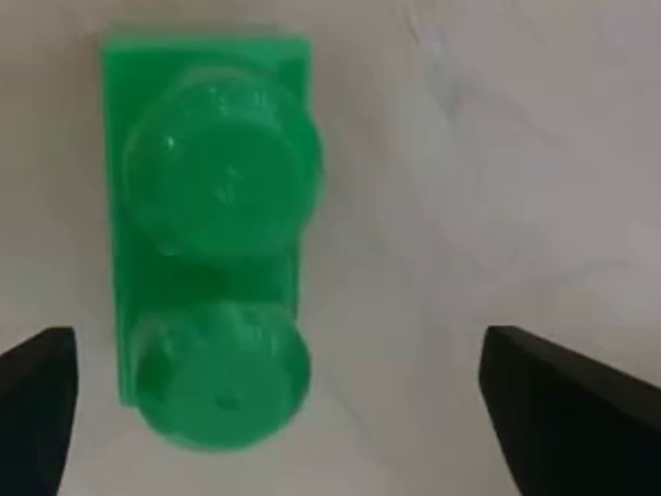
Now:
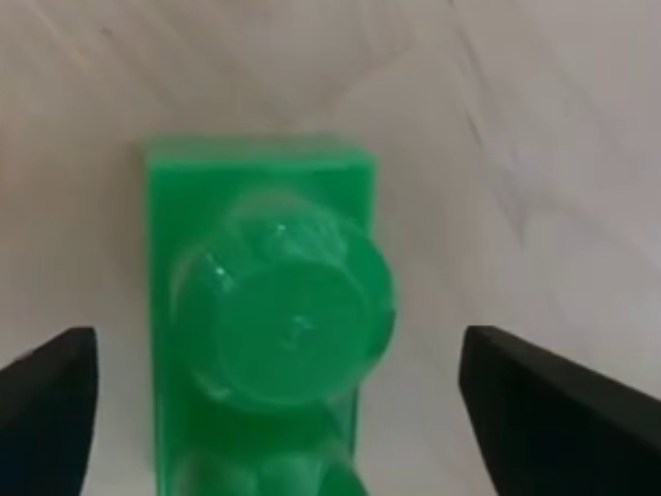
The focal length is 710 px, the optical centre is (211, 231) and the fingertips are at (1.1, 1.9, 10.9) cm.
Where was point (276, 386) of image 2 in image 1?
[219, 236]
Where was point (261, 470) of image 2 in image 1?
[206, 316]
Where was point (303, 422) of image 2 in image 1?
[244, 273]
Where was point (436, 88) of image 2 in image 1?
out of view
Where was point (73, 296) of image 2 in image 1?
[37, 180]
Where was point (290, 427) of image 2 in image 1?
[232, 277]
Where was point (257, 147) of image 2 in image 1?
[203, 32]
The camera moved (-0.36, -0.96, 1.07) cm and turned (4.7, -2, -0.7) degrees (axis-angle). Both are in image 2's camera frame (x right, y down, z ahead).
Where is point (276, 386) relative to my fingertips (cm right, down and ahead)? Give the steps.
Match in image 1: (219, 236)
Lens distortion: small
With the camera's turn undone = (219, 236) rotated by (-4.7, 2, 0.7) degrees = (243, 295)
Parallax in y = 295 - 386 = -91 px
Pixels from centre = 295 - 231 = 64 px
Depth = (focal length * move down - pixels from centre * move ahead) / parallax = (710 * (-0.96) - 64 * 1.07) / (-91) = (-681.6 - 68.48) / (-91) = -750.08 / (-91) = 8.2 cm
Right of the camera = (x - centre x) * depth / focal length = (276 - 211) * 8.2 / 710 = 0.8 cm
Down from the camera = (y - centre y) * depth / focal length = (386 - 231) * 8.2 / 710 = 1.8 cm
Offset = (right, down, depth) - fingertips = (0.8, 1.8, 8.2) - (1.1, 1.9, 10.9) = (-0.3, -0.1, -2.7) cm
Between the fingers? yes
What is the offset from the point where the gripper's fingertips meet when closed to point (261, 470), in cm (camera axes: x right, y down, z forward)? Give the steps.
Match in image 1: (206, 316)
Lens distortion: small
With the camera's turn undone = (206, 316) rotated by (-4.7, 2, 0.7) degrees = (229, 376)
Parallax in y = 376 - 470 = -94 px
Pixels from centre = 376 - 231 = 145 px
Depth = (focal length * move down - pixels from centre * move ahead) / parallax = (710 * (-0.96) - 145 * 1.07) / (-94) = (-681.6 - 155.15) / (-94) = -836.75 / (-94) = 8.9 cm
Right of the camera = (x - centre x) * depth / focal length = (261 - 211) * 8.9 / 710 = 0.6 cm
Down from the camera = (y - centre y) * depth / focal length = (470 - 231) * 8.9 / 710 = 3.0 cm
Offset = (right, down, depth) - fingertips = (0.6, 3.0, 8.9) - (1.1, 1.9, 10.9) = (-0.5, 1.1, -2.0) cm
Between the fingers? yes
